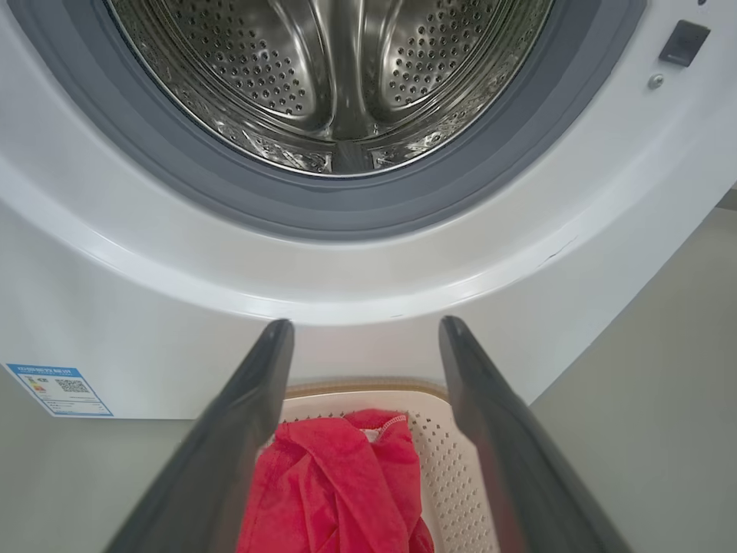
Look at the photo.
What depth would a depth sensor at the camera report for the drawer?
Not in this picture
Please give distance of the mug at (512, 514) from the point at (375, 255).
Not found
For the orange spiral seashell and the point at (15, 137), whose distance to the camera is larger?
Orange spiral seashell not visible
